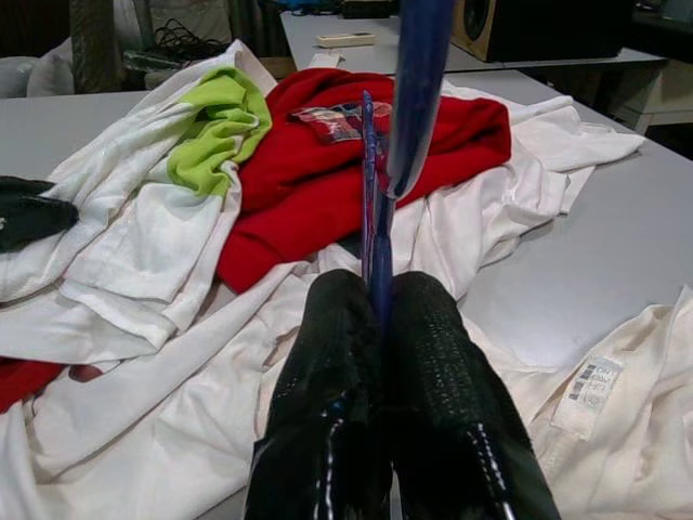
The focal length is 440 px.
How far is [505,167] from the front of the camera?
39.8 centimetres

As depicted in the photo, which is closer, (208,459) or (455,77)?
(208,459)

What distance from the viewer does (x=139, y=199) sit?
0.275m

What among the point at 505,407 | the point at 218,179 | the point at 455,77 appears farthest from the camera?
the point at 455,77

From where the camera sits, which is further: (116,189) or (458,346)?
(116,189)

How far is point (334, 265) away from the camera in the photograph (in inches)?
10.49

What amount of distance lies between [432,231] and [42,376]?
24.3 cm

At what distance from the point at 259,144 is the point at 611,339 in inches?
10.40

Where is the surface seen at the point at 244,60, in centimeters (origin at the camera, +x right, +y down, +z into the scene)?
(-9.8, -18.8, 42.3)

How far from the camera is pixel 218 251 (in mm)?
255

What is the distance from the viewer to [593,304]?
29.4 centimetres

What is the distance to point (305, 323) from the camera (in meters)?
0.077

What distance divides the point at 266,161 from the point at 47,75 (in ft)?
4.047

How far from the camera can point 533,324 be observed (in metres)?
0.279

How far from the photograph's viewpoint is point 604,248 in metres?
0.345

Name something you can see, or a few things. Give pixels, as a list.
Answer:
- blue wire (381, 218)

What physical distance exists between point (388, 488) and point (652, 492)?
0.597 feet

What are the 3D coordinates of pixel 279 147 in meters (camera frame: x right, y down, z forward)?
(-0.049, -0.078, 0.323)
